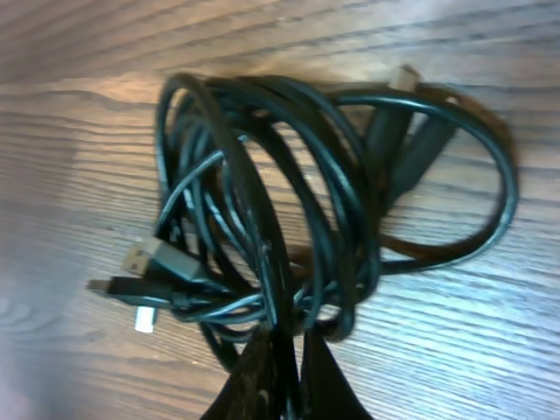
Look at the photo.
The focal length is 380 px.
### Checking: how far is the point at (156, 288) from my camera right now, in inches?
6.0 in

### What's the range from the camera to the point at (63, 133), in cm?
21.1 cm

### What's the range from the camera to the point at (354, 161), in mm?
124 mm

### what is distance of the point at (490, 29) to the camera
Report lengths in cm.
10.3 cm

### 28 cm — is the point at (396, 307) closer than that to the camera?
yes

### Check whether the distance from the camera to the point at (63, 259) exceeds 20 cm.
yes

